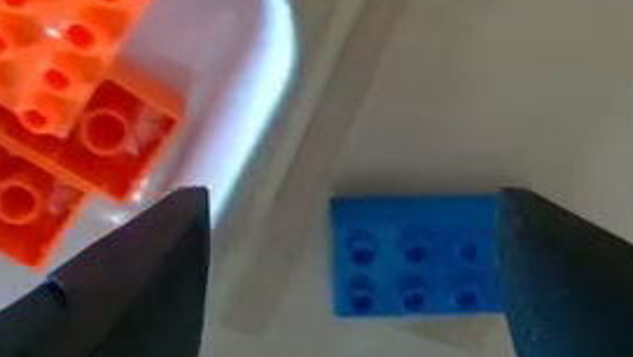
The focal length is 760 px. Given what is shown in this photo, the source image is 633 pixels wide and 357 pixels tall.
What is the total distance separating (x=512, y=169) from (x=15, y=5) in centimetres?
15.7

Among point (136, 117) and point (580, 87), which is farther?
point (580, 87)

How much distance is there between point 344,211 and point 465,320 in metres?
0.063

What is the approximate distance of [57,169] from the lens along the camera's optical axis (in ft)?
0.669

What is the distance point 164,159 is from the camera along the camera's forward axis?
223 millimetres

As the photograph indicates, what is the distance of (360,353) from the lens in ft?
0.875

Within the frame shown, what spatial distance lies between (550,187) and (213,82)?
112 millimetres

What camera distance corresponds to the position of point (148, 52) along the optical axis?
217 mm

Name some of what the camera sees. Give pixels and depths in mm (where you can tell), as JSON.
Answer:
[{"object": "blue block", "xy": [414, 250], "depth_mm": 230}, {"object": "white tray", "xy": [272, 19]}]

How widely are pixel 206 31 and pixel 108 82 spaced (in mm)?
32

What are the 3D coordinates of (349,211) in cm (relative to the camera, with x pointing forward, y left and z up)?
(23.5, -1.0, -0.9)

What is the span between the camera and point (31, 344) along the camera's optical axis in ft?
0.210

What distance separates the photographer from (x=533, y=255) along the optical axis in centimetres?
9.4

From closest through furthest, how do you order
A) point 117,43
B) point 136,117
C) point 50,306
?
point 50,306 → point 117,43 → point 136,117

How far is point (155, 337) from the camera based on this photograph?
0.079 m

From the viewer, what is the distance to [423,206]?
0.237 meters

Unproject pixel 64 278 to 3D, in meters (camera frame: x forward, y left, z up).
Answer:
(0.077, 0.025, -0.010)

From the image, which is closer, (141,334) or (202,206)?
(141,334)
